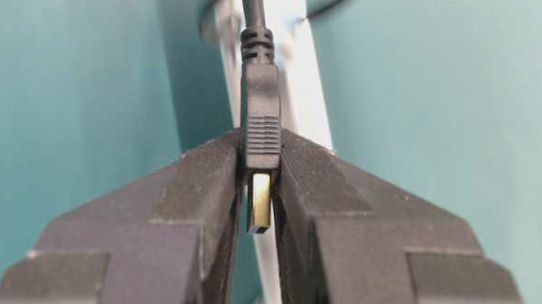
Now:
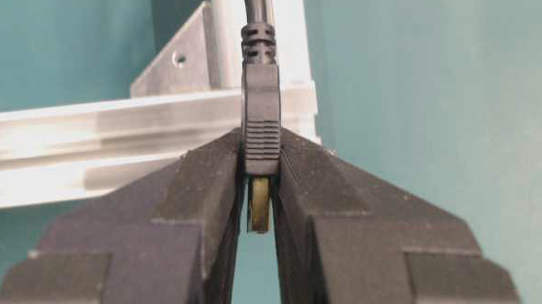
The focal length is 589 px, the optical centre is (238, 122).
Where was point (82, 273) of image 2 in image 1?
on the gripper
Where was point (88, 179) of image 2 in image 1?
out of view
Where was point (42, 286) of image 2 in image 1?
on the gripper
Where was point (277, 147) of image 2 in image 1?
moved
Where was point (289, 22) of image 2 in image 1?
out of view
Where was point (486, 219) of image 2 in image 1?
out of view
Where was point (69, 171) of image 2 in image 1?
out of view
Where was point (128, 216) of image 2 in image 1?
on the gripper
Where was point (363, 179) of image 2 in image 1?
on the gripper
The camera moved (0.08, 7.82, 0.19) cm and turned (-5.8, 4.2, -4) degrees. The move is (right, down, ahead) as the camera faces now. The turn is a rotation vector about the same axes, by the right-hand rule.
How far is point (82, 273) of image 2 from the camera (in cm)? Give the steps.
Same point in image 1: it moves with the camera, so can't triangulate
Depth ≈ 6.9 cm
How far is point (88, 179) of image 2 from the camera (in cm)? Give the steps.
Same point in image 1: out of view, so can't triangulate
Depth ≈ 18.6 cm
